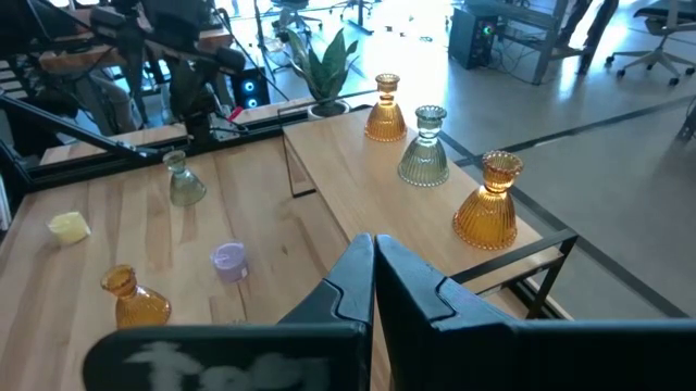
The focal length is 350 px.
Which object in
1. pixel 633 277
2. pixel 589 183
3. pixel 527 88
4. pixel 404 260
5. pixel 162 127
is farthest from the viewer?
pixel 527 88

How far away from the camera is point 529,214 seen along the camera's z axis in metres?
1.856

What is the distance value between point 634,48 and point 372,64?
2.732 meters

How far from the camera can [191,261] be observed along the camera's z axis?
21.85 inches

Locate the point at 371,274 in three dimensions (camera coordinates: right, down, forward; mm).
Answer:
(6, 17, 78)

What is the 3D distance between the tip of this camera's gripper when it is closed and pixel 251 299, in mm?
435

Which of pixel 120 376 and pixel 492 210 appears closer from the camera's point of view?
pixel 120 376

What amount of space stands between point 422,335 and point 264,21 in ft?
13.290

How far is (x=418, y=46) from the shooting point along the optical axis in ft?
12.892

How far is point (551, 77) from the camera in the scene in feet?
10.601

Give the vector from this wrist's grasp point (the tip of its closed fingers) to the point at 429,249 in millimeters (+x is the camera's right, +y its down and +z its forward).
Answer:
(79, 39, 265)

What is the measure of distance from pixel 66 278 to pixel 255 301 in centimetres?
30.0

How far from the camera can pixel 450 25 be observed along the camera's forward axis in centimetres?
353.7

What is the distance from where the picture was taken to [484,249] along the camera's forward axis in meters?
0.369

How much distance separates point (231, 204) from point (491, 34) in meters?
3.459

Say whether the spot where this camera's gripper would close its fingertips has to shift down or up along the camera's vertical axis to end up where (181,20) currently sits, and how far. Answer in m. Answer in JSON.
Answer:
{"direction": "up", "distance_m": 0.243}

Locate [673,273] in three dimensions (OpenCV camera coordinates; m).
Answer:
(1.460, 0.345, 1.544)

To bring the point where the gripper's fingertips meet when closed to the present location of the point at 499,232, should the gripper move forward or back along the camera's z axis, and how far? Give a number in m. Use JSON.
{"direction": "forward", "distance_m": 0.255}

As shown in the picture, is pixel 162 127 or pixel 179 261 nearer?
pixel 179 261

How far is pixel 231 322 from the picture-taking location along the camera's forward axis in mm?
473

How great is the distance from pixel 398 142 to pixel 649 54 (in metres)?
3.928

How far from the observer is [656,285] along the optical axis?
1.499 meters

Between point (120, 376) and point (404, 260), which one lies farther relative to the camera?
point (404, 260)

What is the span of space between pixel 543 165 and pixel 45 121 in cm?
237.2

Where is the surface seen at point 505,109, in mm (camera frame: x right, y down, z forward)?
(1271, -685, 2772)

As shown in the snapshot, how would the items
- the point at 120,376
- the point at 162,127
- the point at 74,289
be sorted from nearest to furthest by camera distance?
1. the point at 120,376
2. the point at 74,289
3. the point at 162,127

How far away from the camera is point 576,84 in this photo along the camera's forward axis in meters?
3.110
